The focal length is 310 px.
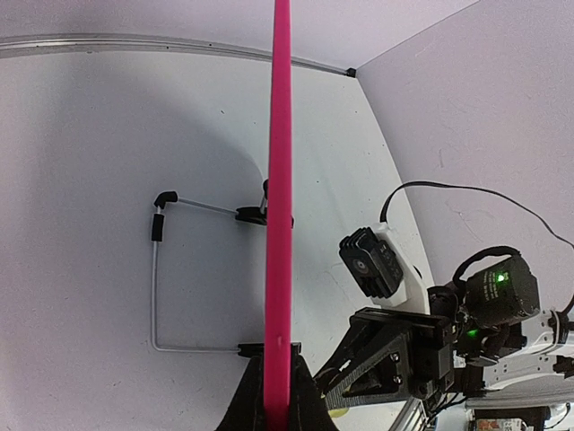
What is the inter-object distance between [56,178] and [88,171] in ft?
0.106

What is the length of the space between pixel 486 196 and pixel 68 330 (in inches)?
31.09

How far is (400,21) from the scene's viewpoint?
0.539 m

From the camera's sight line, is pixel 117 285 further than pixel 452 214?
No

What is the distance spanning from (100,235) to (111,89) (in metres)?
0.164

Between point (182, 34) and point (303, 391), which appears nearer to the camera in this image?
point (303, 391)

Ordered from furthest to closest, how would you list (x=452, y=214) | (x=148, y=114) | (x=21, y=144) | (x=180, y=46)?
1. (x=452, y=214)
2. (x=180, y=46)
3. (x=148, y=114)
4. (x=21, y=144)

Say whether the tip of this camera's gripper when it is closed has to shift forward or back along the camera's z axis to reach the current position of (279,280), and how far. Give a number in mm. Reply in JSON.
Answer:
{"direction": "back", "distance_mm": 18}

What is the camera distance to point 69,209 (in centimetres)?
23.2

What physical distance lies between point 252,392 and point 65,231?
0.241 metres

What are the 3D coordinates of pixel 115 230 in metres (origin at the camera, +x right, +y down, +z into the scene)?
(-0.153, 0.019, 0.258)

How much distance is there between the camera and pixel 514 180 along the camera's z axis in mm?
551

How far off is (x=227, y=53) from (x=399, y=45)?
1.550 feet

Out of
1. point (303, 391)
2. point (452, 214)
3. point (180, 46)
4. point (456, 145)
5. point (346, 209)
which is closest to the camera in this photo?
point (303, 391)

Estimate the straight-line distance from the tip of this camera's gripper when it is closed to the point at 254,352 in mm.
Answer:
248

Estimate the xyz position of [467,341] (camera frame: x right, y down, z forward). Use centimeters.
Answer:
(20.9, 14.5, 27.2)

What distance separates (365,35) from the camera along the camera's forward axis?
569 millimetres

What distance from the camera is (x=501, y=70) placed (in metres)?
0.509

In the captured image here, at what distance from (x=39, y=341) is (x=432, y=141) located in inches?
31.41

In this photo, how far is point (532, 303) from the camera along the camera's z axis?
0.645 ft

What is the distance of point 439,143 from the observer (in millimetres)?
657

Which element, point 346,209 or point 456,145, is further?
point 456,145

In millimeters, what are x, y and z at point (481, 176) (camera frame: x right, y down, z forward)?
(472, -78, 605)

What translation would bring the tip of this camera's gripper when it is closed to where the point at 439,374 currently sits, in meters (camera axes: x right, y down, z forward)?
(0.123, 0.075, 0.095)

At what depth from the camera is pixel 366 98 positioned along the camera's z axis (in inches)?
29.63

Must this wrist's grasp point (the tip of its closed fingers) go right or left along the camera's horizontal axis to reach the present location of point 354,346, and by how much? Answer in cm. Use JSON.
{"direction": "right", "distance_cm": 6.1}

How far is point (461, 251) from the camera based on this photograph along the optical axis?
0.673 m
